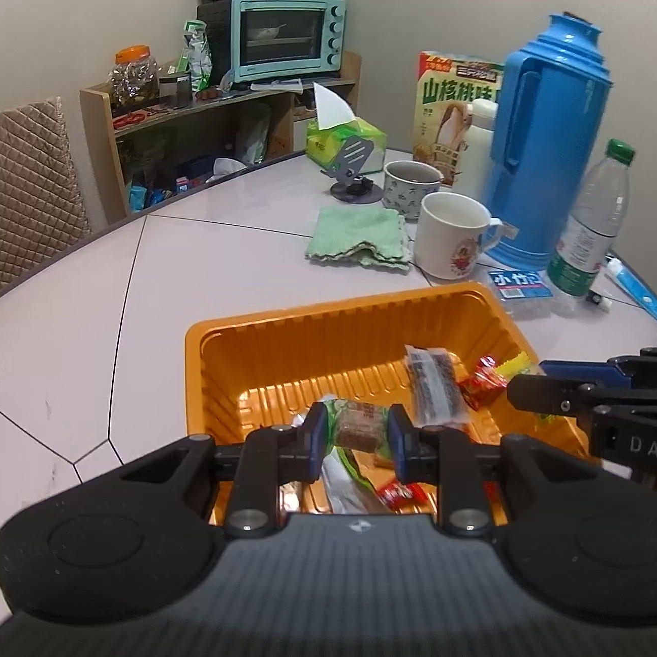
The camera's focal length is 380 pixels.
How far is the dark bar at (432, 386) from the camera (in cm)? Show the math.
Actual size ≈ 4.1 cm
Edges: (411, 390), (457, 383)
Size in pixels = √((457 − 411)² + (390 − 383)²) = 47 px
Distance from the camera = focal length × actual size / size in pixels = 380 × 4.1 / 47 = 33.1 cm
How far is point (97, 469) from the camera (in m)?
0.241
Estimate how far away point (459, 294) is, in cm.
34.0
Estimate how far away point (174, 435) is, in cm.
27.9
